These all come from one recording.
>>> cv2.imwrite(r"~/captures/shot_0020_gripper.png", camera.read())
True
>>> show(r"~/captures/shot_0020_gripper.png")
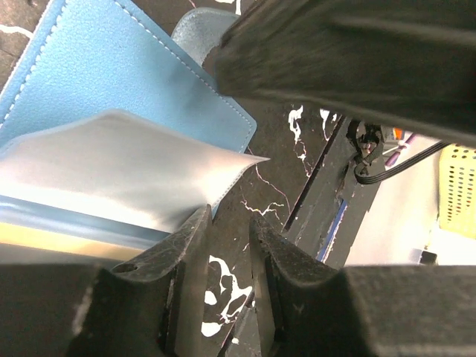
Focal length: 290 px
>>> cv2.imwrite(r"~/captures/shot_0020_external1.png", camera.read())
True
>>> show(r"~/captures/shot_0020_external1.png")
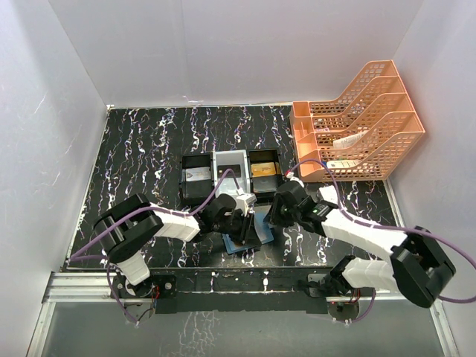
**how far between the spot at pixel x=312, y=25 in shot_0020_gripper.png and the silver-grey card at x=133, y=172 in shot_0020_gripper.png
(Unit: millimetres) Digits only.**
79

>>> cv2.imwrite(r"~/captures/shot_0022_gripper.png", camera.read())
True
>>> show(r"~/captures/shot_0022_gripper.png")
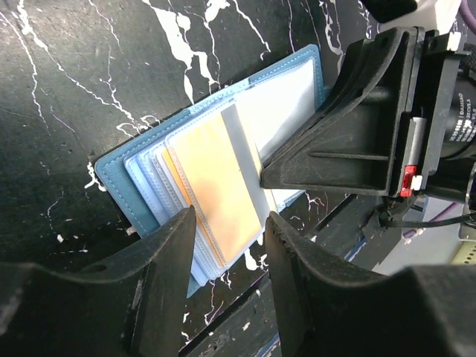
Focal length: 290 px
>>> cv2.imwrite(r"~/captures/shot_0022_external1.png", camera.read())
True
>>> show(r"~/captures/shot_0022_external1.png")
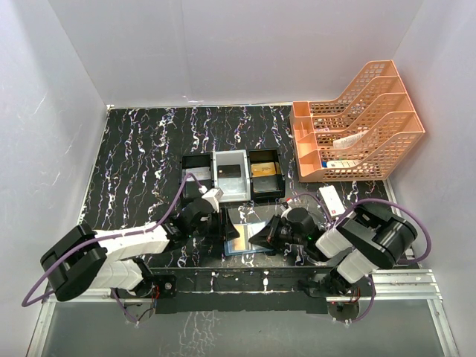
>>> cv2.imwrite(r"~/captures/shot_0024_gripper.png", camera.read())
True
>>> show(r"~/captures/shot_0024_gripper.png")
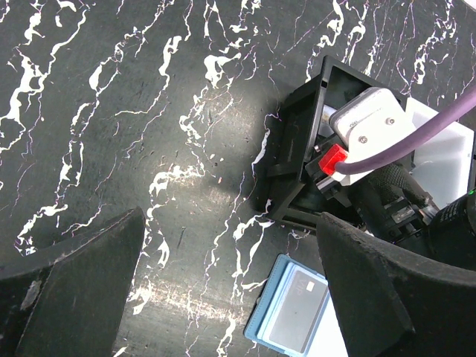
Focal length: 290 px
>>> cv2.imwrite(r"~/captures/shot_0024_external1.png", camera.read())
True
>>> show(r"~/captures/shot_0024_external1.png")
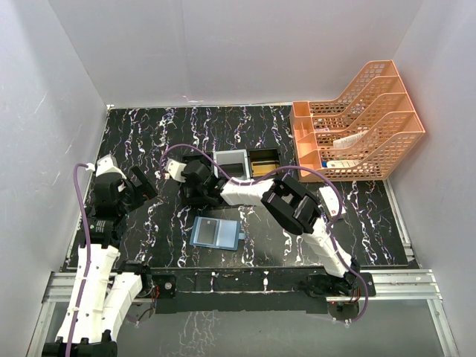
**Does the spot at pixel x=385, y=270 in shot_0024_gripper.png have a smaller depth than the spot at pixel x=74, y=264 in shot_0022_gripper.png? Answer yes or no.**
Yes.

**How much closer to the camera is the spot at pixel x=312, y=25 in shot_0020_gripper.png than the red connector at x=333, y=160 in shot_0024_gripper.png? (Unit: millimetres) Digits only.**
134

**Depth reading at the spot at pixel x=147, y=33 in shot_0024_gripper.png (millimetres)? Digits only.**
319

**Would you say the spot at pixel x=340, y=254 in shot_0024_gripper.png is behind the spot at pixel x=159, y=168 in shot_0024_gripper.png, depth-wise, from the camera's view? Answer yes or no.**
No.

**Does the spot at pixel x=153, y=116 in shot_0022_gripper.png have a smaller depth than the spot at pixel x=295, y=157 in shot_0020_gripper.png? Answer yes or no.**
Yes.

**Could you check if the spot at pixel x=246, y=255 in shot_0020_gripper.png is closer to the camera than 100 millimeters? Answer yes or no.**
No.

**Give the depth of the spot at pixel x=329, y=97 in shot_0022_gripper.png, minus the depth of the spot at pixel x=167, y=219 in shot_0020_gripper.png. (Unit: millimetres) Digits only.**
76

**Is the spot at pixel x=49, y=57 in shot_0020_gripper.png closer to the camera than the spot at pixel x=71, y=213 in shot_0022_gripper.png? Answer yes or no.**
Yes.

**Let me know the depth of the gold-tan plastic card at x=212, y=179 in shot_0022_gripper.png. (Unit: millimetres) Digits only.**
168

